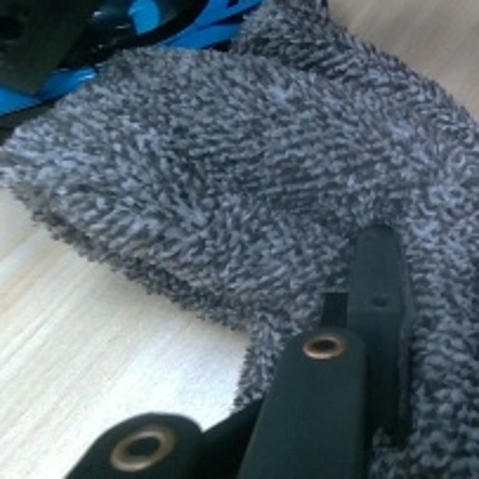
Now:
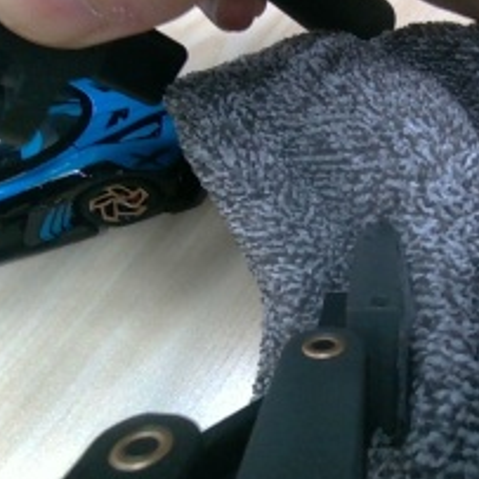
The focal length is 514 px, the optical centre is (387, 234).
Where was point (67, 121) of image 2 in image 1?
out of view
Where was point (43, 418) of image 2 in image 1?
[161, 328]
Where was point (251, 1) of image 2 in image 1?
out of view
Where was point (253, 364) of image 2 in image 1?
hidden
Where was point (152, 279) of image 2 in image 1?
hidden
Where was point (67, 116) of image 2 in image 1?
out of view
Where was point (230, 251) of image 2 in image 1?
hidden
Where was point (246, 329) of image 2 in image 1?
hidden
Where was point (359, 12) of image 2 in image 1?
out of view
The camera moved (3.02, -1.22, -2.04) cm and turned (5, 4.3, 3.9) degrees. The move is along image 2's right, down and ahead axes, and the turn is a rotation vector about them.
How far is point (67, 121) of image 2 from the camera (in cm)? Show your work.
In image 1: out of view, so can't triangulate
Depth ~ 15.3 cm
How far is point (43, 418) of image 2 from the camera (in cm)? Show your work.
In image 1: (161, 328)
Lens distortion: small
Without the rotation = (161, 328) rotated by (-5, -4.3, -3.9) degrees = (117, 397)
Shift in x = 117 - 43 = 74 px
Pixels from centre = 117 - 387 = -270 px
Depth = (focal length * move right - pixels from centre * move ahead) / shift = (514 * 3.02 - (-270) * (-2.04)) / 74 = (1552.28 - 550.8) / 74 = 1001.48 / 74 = 13.5 cm
